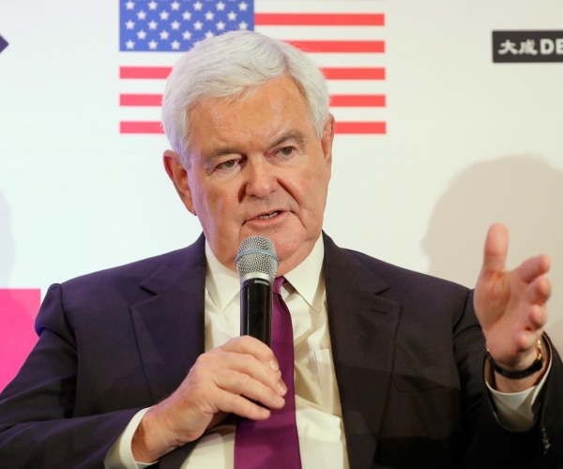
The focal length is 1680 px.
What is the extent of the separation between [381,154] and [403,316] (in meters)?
1.33

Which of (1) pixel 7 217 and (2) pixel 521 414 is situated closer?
(2) pixel 521 414

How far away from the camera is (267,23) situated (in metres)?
6.15

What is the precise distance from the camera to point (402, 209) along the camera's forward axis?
6.02m

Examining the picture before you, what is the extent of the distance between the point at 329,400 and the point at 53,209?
1.75 m

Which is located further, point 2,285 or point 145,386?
point 2,285

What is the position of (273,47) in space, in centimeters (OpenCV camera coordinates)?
(-2, -55, 496)

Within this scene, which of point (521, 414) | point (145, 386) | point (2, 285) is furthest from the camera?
point (2, 285)

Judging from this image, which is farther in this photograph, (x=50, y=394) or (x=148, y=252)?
(x=148, y=252)

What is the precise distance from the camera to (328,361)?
4.75 m

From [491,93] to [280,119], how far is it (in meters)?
1.51

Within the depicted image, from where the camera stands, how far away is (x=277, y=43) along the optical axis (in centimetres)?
501

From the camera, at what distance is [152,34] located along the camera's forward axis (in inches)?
242

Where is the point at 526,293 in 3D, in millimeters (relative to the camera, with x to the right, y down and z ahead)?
(490, 117, 3355)

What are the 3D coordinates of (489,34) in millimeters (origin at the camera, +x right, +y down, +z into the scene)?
(756, -729, 6113)

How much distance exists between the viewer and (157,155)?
607 centimetres

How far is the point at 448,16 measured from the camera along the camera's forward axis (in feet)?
20.1

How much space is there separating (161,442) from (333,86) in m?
2.34

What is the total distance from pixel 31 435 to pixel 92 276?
3.31 feet

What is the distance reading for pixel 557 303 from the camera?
5977 millimetres

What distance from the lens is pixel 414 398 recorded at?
4.57m

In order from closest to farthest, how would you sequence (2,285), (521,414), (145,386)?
(521,414) < (145,386) < (2,285)

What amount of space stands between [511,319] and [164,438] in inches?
40.0
